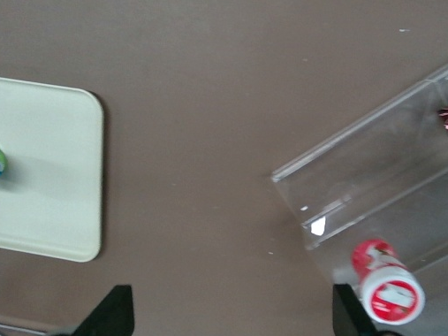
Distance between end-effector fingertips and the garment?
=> I can't see the garment here.
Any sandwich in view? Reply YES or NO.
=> NO
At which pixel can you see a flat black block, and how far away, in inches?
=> The camera can't see the flat black block from here.
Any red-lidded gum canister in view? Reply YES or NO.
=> YES
